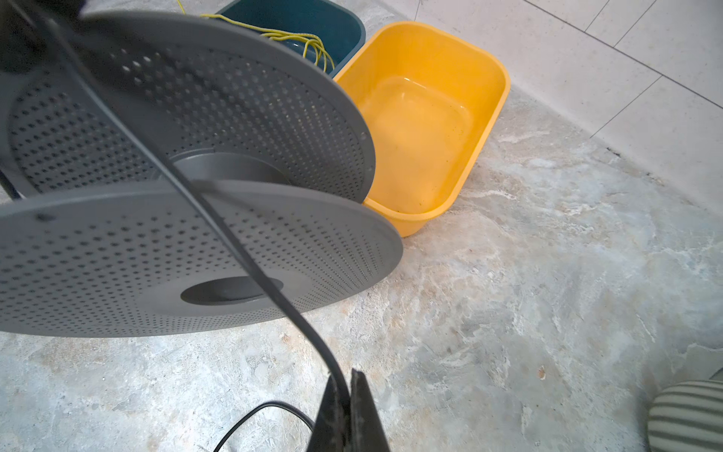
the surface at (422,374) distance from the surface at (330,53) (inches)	15.5
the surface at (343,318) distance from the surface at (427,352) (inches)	3.3
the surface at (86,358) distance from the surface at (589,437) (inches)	17.6
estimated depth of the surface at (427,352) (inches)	9.4
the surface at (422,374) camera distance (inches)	9.1
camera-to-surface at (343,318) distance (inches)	9.7
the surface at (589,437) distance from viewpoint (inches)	8.7
